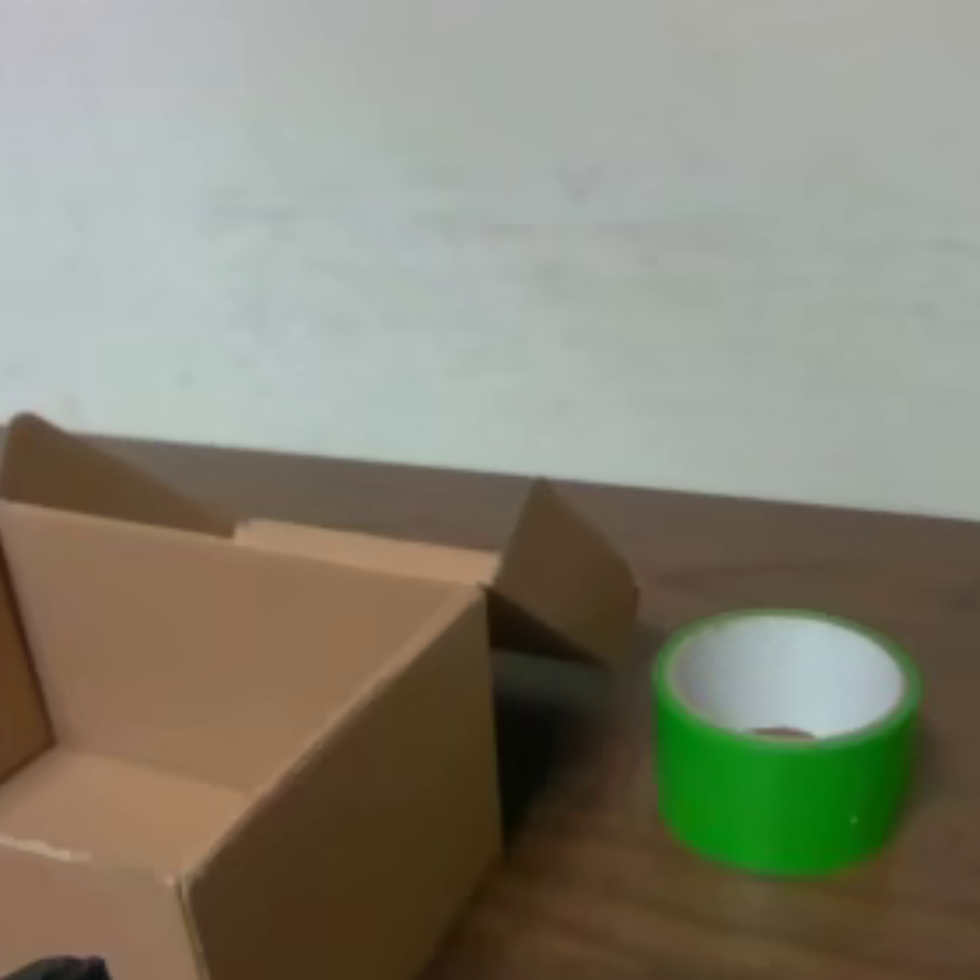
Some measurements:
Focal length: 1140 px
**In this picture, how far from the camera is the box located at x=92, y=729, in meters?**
Around 0.412 meters.

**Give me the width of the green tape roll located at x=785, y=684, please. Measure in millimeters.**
I'd estimate 81 millimeters.

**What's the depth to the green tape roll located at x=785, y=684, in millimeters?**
About 420 millimeters from the camera.

